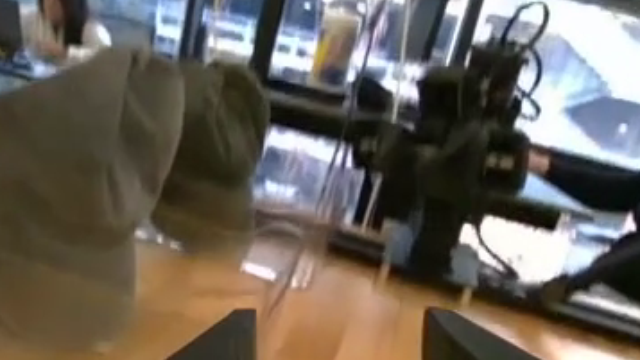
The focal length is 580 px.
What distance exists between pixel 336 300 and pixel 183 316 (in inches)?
7.51

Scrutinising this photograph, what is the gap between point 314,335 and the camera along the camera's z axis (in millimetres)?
544

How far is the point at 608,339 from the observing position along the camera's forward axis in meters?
0.730

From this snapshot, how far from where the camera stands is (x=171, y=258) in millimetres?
636

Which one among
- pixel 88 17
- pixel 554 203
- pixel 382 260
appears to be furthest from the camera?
pixel 88 17

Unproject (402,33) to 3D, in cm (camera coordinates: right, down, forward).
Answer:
(17.4, -31.2, 128.9)

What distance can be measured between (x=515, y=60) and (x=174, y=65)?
373mm

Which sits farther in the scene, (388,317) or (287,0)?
(287,0)

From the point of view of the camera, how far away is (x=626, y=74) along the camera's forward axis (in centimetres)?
330.2

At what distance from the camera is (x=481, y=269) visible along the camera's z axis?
782 millimetres

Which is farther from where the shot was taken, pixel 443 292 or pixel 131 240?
pixel 443 292

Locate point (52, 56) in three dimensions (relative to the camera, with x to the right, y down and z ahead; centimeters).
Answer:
(-124.7, -57.4, 269.5)

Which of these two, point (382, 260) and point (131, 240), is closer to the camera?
point (131, 240)

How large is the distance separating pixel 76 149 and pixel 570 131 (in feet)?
11.274

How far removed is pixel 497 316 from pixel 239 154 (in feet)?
1.212

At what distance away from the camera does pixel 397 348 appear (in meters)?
0.563

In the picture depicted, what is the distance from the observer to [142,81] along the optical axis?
0.404 m

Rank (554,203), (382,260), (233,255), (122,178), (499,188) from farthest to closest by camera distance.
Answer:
(554,203), (382,260), (233,255), (499,188), (122,178)

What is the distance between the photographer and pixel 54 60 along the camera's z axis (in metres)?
2.579

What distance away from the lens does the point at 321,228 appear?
84.7 centimetres

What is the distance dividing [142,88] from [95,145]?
6.7cm

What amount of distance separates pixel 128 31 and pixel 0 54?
4.463 feet

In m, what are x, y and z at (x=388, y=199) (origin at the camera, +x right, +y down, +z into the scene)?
(0.140, 0.043, 1.223)
